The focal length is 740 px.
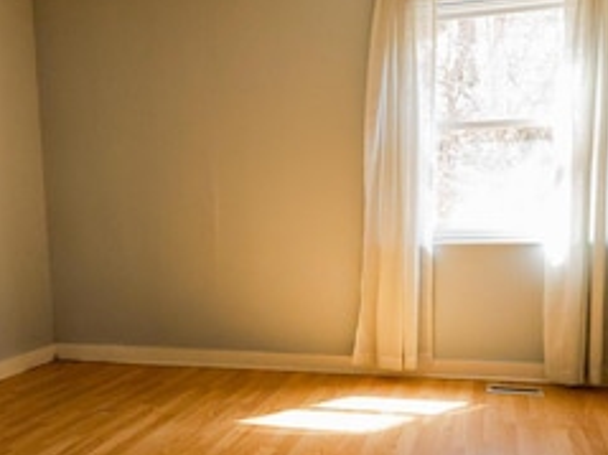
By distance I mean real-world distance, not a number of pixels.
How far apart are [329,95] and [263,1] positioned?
27.2 inches

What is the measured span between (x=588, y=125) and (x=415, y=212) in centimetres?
96

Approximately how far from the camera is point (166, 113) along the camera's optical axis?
477 cm

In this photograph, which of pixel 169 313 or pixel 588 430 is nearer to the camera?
pixel 588 430

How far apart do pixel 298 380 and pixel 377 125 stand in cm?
154

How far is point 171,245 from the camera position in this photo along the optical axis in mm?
4789

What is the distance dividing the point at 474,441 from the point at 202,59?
281 centimetres

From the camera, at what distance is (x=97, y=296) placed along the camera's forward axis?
16.1 ft

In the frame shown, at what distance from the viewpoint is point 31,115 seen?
4.88 metres

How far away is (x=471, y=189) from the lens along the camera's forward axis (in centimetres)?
443

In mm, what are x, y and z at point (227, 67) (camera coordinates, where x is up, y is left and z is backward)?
(956, 493, -4672)

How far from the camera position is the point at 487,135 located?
14.5 feet

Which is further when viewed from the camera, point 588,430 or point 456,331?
point 456,331

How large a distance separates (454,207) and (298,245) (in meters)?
0.93

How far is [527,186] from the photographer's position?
4363 millimetres

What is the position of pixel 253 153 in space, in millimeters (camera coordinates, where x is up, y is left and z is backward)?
(434, 337, -4658)

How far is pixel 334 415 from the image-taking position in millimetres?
3623

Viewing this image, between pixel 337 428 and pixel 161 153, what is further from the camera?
pixel 161 153

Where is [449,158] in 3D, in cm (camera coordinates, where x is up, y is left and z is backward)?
(36, -80, -445)

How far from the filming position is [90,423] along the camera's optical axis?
3467 millimetres

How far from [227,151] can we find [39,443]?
2.23m
